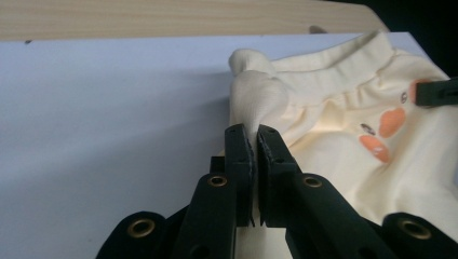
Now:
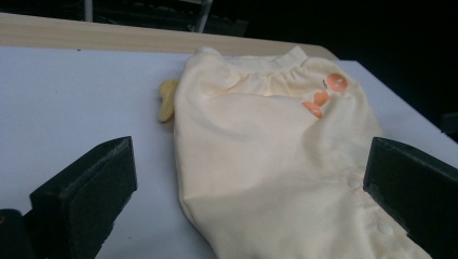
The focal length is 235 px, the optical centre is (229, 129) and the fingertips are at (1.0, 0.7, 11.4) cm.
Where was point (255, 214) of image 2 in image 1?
out of view
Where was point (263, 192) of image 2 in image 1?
out of view
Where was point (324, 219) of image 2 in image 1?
out of view
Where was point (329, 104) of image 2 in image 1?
[404, 131]
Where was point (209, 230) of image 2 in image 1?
out of view
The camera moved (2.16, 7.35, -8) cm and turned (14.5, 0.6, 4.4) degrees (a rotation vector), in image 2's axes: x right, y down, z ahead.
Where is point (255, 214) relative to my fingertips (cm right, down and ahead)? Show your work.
Same point in image 1: out of view, so can't triangulate
Estimated depth ≈ 16.3 cm
Right of the camera = (x - centre x) × depth / focal length = (255 - 229) × 16.3 / 235 = 1.8 cm
Down from the camera = (y - centre y) × depth / focal length = (214 - 129) × 16.3 / 235 = 5.9 cm
Offset = (right, down, depth) - fingertips = (1.8, 5.9, 16.3) - (1.0, 0.7, 11.4) = (0.8, 5.2, 4.9) cm
Between the fingers? no
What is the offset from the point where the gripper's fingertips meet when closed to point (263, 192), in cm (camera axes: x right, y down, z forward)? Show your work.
Same point in image 1: out of view, so can't triangulate
Estimated depth ≈ 18.9 cm
Right of the camera = (x - centre x) × depth / focal length = (263 - 229) × 18.9 / 235 = 2.7 cm
Down from the camera = (y - centre y) × depth / focal length = (192 - 129) × 18.9 / 235 = 5.1 cm
Offset = (right, down, depth) - fingertips = (2.7, 5.1, 18.9) - (1.0, 0.7, 11.4) = (1.7, 4.4, 7.5) cm
Between the fingers? no
